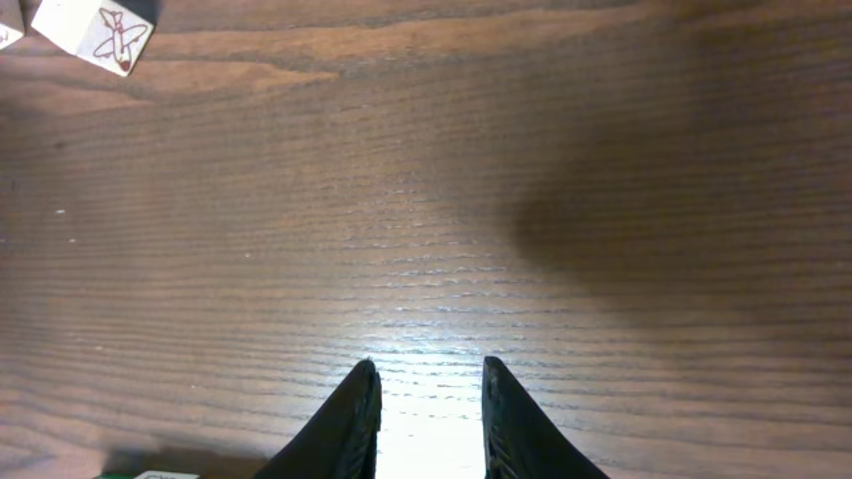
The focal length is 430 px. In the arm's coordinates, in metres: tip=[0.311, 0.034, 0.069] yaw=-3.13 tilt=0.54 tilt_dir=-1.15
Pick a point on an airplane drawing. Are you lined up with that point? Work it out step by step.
Airplane drawing: at (113, 48)
Going straight down, the gripper lands at: (470, 337)
Gap right in the picture ≈ -0.168 m
Gap up in the picture ≈ 0.131 m
Picture right, in the arm's axes = (cos(yaw), sin(yaw)) = (cos(-3.13), sin(-3.13)) = (-1.000, -0.012)
Picture up, in the arm's axes = (-sin(yaw), cos(yaw)) = (0.012, -1.000)
Move = gap right × picture right + gap up × picture up = -0.168 × (-1.000, -0.012) + 0.131 × (0.012, -1.000) = (0.170, -0.129) m
Goal = tip + move = (0.311, 0.034) + (0.170, -0.129) = (0.481, -0.095) m
Distance to move = √(0.170² + (-0.129)²) = 0.213 m
Lined up (within 0.02 m)? 0.213 ≥ 0.02, so no
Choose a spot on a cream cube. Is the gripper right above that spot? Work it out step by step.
Cream cube: at (93, 27)
Going straight down, the gripper lands at: (470, 337)
Gap right in the picture ≈ -0.164 m
Gap up in the picture ≈ 0.134 m
Picture right, in the arm's axes = (cos(yaw), sin(yaw)) = (cos(-3.13), sin(-3.13)) = (-1.000, -0.012)
Picture up, in the arm's axes = (-sin(yaw), cos(yaw)) = (0.012, -1.000)
Move = gap right × picture right + gap up × picture up = -0.164 × (-1.000, -0.012) + 0.134 × (0.012, -1.000) = (0.166, -0.132) m
Goal = tip + move = (0.311, 0.034) + (0.166, -0.132) = (0.477, -0.098) m
Distance to move = √(0.166² + (-0.132)²) = 0.212 m
Lined up (within 0.02 m)? 0.212 ≥ 0.02, so no
